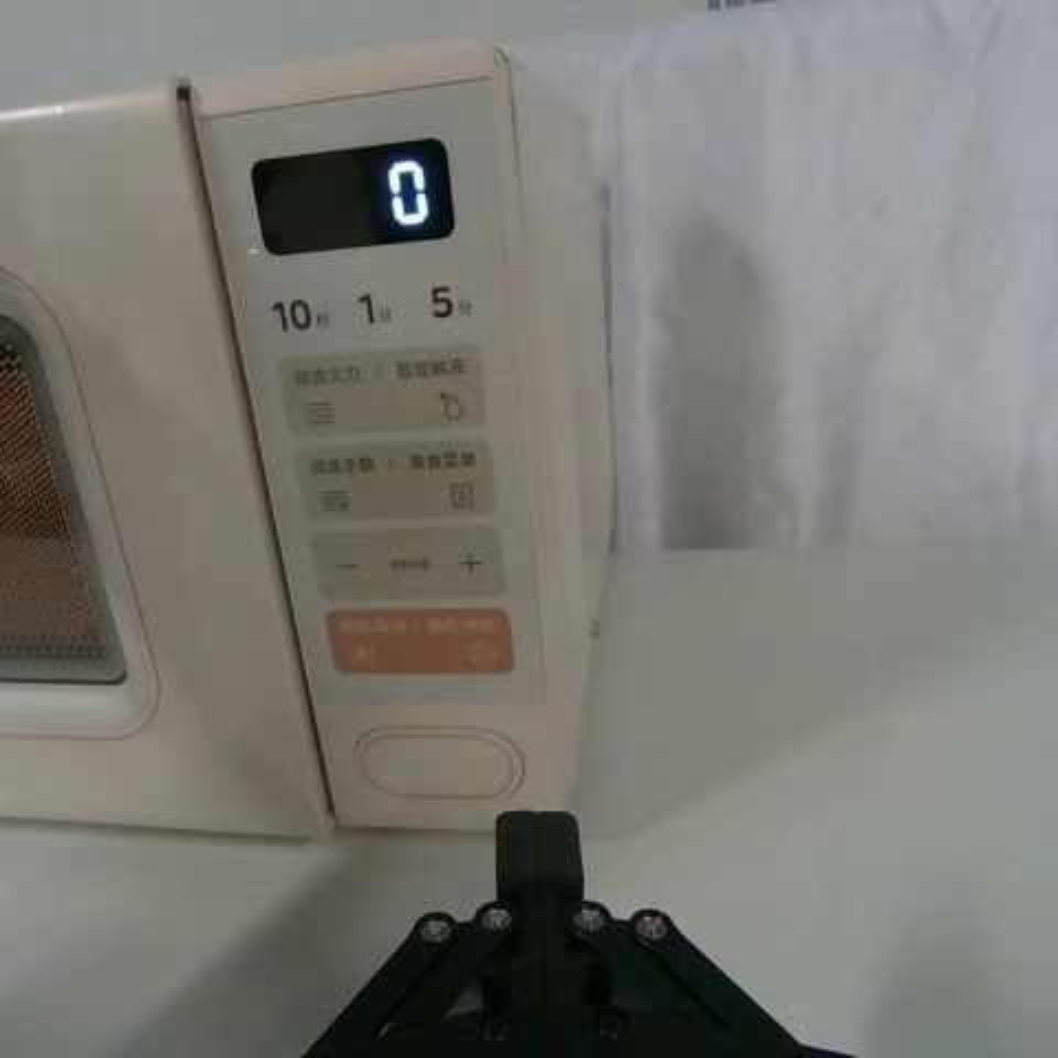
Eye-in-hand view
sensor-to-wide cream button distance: 290 millimetres.
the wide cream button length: 57 millimetres.
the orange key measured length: 58 millimetres.
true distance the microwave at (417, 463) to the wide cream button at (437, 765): 106 millimetres.
